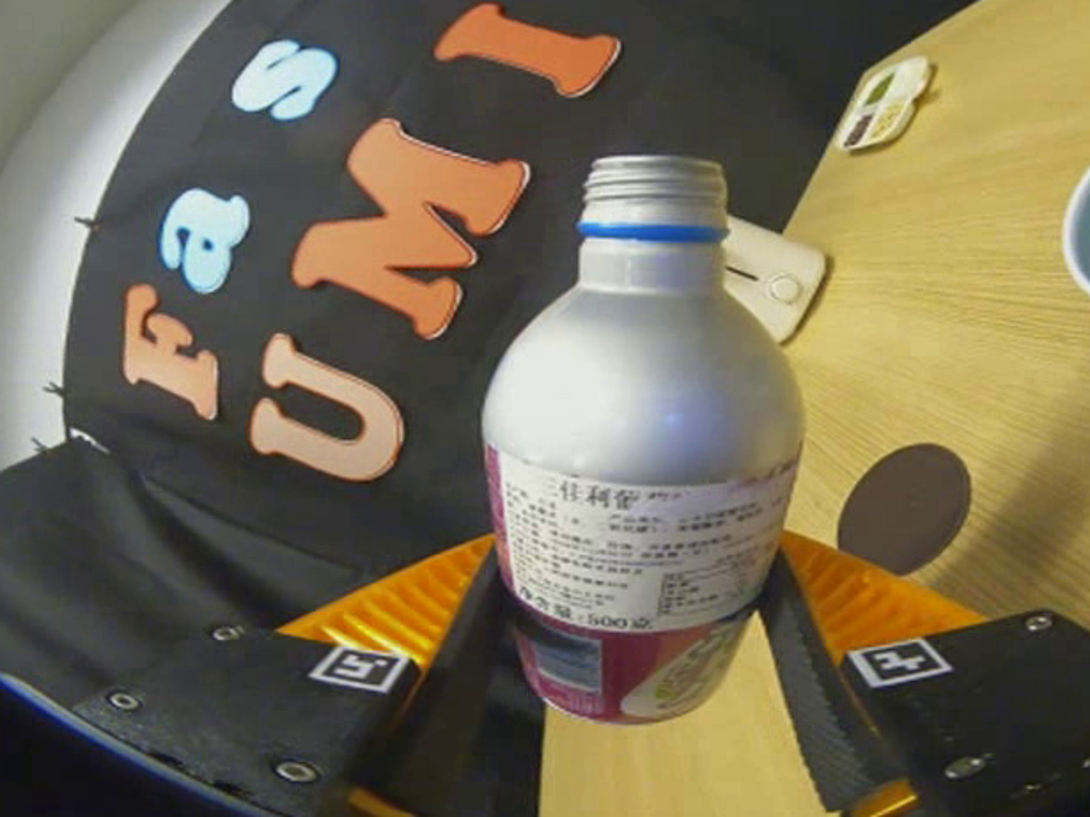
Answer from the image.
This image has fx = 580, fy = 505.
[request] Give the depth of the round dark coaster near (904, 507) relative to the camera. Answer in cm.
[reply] 31.4 cm
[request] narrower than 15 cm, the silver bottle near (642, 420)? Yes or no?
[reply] yes
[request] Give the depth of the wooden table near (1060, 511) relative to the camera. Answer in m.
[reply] 0.209 m
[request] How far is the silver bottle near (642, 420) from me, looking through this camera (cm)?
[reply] 9.3 cm
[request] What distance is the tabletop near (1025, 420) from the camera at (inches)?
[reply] 10.1 in
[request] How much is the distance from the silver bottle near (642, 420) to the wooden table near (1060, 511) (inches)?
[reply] 10.1 in
